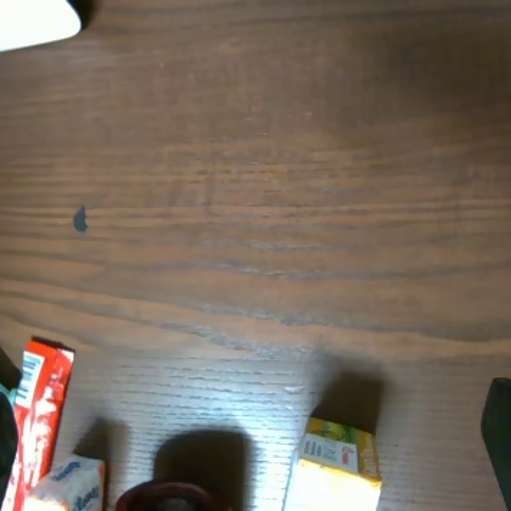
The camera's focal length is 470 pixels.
- To slide the package at 336,483 to the horizontal centre of the photo, which way should it move, right or left?
- Left.
- If this photo were cropped to just its right half, would most of the red snack packet at 46,359 survive the crop?
- No.
- Would the NumPy slice img[:, :img.shape[1] // 2] include the red snack packet at 46,359?
- Yes.
- The package at 336,483 sits toward which compass direction, east or west, if this photo was taken with the camera level and looking south?
- West.
- Reading the image from its top edge downward, does the package at 336,483 come after the red snack packet at 46,359?
- Yes.
